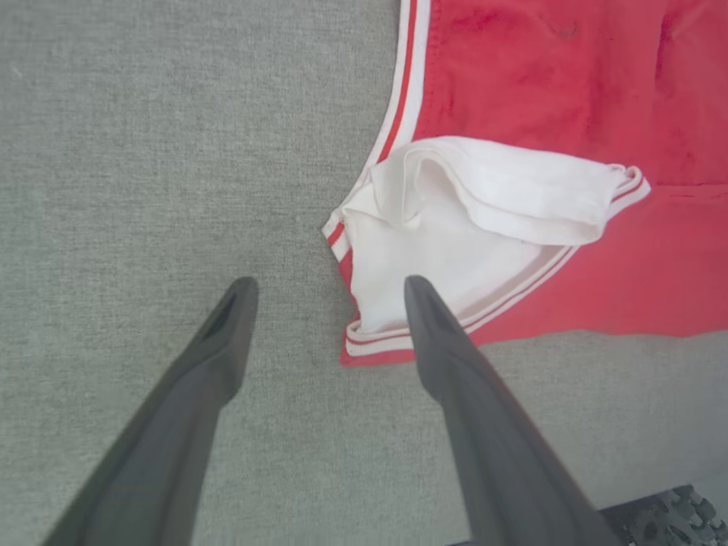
From this vantage point, how far off is the crumpled white sleeve at pixel (469, 212)?
Options: 227 mm | 159 mm | 323 mm
159 mm
From this vantage point, how far off is the surface at (324, 347)?
Options: 988 mm | 552 mm | 309 mm | 173 mm
173 mm
From this vantage point, how far off is the surface at (58, 380)?
Options: 144 mm | 69 mm | 33 mm
144 mm
From this vantage point, how far off is the surface at (105, 238)?
Options: 916 mm | 500 mm | 149 mm | 273 mm
149 mm
From this vantage point, how far off is the surface at (58, 333)?
Options: 144 mm | 228 mm
144 mm
From this vantage point, how far off is the surface at (353, 342)?
Options: 75 mm | 158 mm
158 mm
Depth reading at the surface at (707, 403)?
Options: 41 mm | 249 mm | 136 mm | 75 mm
249 mm
Estimate the real-world distance between the surface at (32, 152) and the crumpled white sleeve at pixel (469, 212).
Options: 363 mm | 185 mm | 713 mm
185 mm
